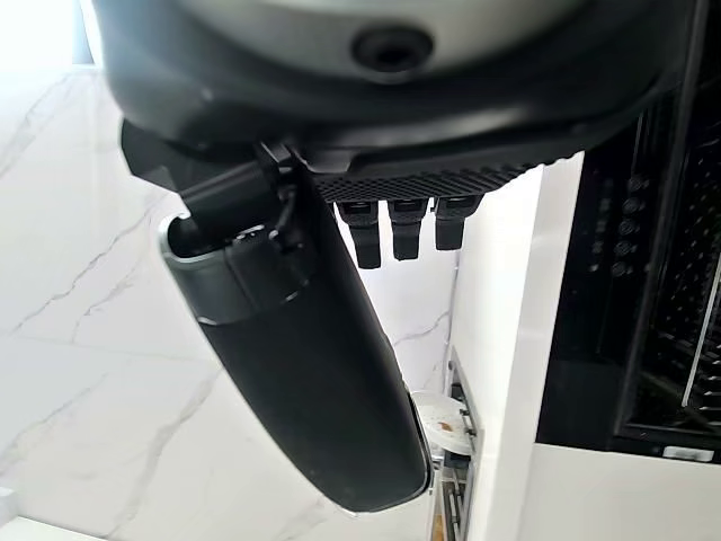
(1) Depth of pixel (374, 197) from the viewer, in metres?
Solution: 0.098 m
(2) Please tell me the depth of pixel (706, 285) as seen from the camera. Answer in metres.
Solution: 0.385 m
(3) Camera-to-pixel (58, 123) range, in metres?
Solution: 0.935 m
